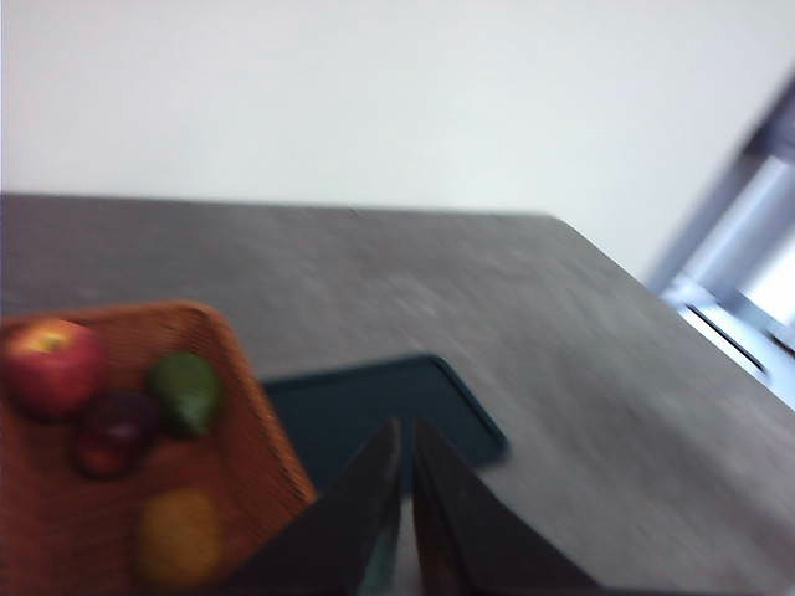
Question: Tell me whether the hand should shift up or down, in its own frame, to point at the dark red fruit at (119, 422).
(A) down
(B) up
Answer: A

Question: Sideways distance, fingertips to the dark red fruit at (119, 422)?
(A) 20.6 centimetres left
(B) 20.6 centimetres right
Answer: A

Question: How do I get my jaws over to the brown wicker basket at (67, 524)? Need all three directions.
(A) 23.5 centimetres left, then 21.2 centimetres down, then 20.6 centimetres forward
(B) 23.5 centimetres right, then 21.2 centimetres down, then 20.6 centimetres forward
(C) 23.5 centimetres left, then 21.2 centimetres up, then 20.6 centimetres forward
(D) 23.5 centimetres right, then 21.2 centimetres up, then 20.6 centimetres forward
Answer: A

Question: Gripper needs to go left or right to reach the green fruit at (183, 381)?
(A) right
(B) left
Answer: B

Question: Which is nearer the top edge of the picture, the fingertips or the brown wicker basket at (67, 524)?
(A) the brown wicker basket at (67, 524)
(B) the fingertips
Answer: B

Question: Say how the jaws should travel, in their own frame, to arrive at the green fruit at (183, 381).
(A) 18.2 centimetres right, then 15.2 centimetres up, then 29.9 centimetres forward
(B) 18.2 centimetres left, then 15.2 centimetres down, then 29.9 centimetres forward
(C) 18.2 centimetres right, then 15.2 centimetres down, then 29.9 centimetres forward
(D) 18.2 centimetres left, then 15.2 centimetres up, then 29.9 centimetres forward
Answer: B

